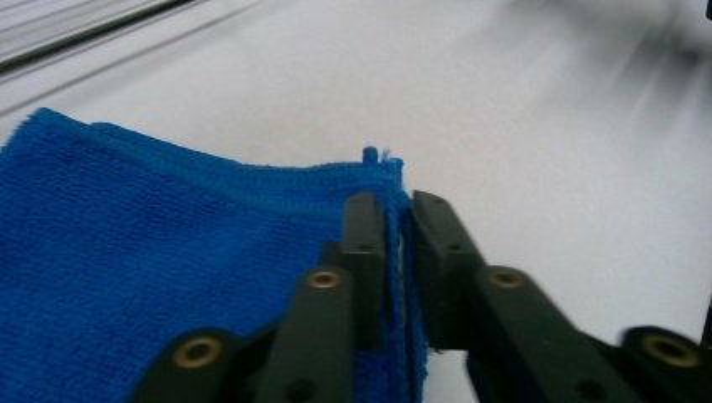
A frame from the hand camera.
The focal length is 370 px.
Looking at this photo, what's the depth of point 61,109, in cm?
around 16 centimeters

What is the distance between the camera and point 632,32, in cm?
around 27 centimeters

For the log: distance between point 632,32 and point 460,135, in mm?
around 191 millimeters

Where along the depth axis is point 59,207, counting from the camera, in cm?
around 10 centimeters

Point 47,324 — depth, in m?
around 0.09 meters

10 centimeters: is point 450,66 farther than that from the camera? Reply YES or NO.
YES

